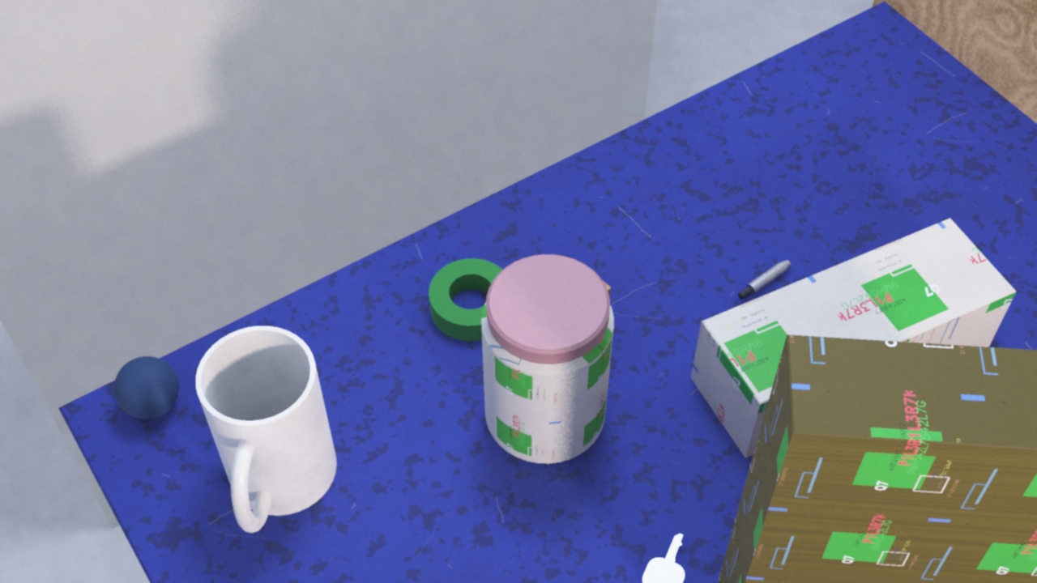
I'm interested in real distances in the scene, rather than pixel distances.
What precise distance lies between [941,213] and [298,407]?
0.531 metres

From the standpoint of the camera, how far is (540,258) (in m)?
0.820

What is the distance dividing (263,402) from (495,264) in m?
0.199

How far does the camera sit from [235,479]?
2.533 feet

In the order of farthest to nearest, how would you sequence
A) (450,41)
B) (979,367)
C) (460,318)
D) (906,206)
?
(450,41), (906,206), (460,318), (979,367)

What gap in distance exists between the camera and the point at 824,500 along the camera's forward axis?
1.981ft

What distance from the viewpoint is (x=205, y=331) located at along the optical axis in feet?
4.848

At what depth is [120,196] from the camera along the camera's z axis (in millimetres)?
1264

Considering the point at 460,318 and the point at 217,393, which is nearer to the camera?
the point at 217,393

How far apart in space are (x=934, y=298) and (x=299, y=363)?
1.384 feet

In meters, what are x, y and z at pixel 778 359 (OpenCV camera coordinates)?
(0.168, 0.044, 0.850)

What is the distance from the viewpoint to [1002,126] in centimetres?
107.1

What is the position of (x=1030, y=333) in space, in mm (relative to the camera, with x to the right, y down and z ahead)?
(369, 30, 947)

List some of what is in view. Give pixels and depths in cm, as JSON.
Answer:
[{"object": "mug", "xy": [275, 444], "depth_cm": 79.2}, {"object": "jar", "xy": [546, 357], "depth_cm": 78.3}]

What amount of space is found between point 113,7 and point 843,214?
24.70 inches

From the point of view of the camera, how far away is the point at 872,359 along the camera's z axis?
0.582 metres

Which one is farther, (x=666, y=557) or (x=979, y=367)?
(x=666, y=557)

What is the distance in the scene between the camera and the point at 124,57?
115.4cm
